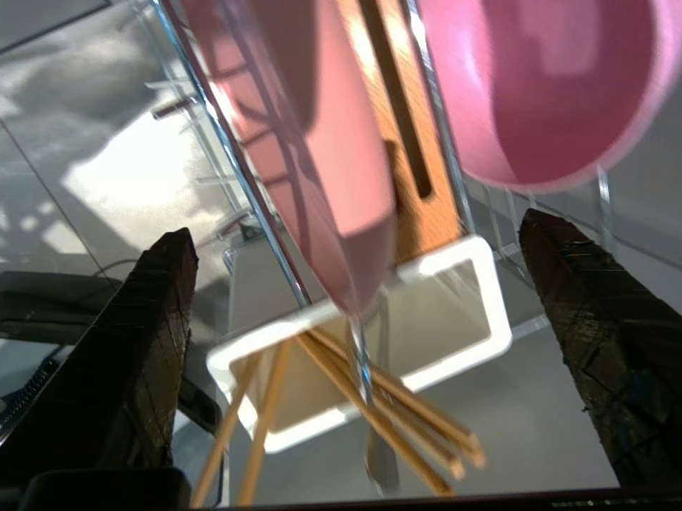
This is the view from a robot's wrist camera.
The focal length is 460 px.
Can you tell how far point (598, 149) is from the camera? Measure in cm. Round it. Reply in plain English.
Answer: Roughly 22 centimeters.
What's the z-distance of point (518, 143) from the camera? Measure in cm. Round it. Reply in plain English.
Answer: I'd estimate 26 centimeters.
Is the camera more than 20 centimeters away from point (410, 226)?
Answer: yep
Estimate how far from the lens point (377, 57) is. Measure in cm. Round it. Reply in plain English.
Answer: Its depth is about 24 centimeters.
